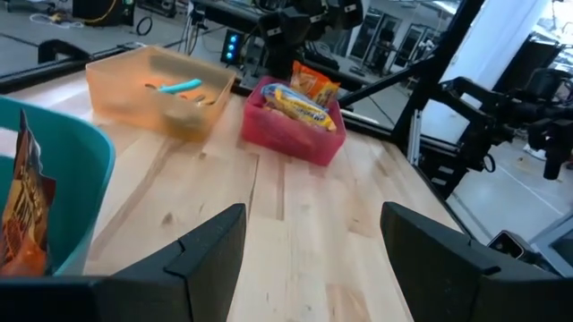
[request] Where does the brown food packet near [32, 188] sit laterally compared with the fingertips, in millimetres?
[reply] left 145
